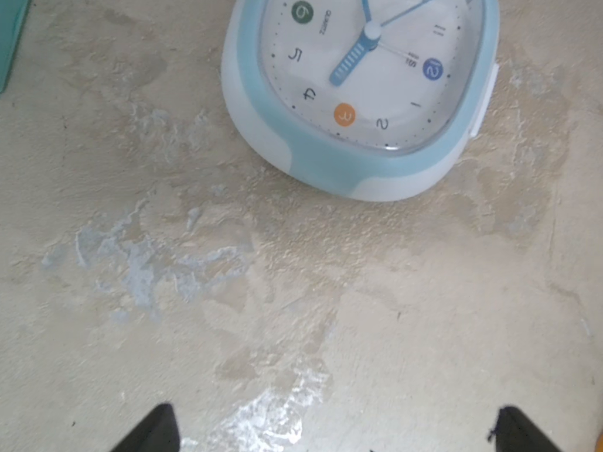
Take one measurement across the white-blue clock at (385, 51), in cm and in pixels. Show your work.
True size ≈ 9.5 cm
Edge pixels: (236, 2), (492, 87)
Size in the image = √((492 − 236)² + (87 − 2)²) = 270 px
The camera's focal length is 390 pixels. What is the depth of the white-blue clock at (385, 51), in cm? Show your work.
Distance from the camera = focal length × true size ÷ size in the image = 390 × 9.5 ÷ 270 = 13.7 cm
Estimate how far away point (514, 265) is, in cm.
17.9
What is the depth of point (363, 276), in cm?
17.0
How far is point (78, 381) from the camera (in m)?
0.15
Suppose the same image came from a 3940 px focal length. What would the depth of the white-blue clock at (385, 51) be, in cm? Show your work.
Distance from the camera = focal length × true size ÷ size in the image = 3940 × 9.5 ÷ 270 = 138.6 cm
